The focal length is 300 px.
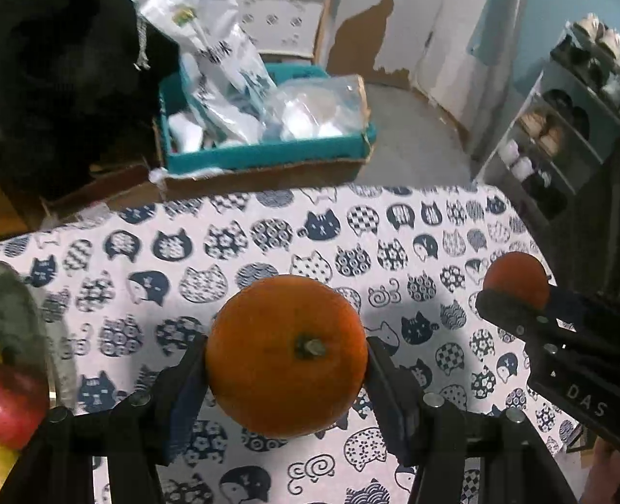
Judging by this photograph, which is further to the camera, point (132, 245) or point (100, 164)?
point (100, 164)

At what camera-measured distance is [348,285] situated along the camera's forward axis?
0.981 feet

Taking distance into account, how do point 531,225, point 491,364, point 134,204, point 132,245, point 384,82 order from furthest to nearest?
point 384,82, point 531,225, point 134,204, point 491,364, point 132,245

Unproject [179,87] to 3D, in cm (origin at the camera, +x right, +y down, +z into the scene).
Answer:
(-23.7, -31.2, 45.9)

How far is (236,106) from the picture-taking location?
0.44m

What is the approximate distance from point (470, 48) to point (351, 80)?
56.33 inches

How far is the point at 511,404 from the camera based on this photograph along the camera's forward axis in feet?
0.84

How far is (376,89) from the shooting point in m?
1.52

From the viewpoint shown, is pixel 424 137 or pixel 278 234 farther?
pixel 424 137

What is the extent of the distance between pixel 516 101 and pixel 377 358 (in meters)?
1.53

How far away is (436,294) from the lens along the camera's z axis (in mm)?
322

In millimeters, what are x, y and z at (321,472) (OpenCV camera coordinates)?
(13, 176, 192)

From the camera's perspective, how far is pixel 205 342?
10.0 cm

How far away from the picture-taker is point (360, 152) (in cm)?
50.2

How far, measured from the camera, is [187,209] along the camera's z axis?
27.5 cm

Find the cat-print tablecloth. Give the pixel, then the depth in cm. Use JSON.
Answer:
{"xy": [238, 246], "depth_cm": 27.7}

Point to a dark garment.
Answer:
(44, 57)

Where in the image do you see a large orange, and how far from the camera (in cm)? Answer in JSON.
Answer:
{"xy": [287, 356], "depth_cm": 8.7}

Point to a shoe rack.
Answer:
(578, 120)

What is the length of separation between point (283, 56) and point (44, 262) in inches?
24.74

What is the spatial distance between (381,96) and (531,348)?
1678 millimetres

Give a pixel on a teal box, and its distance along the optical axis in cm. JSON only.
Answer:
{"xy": [267, 154], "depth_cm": 42.4}
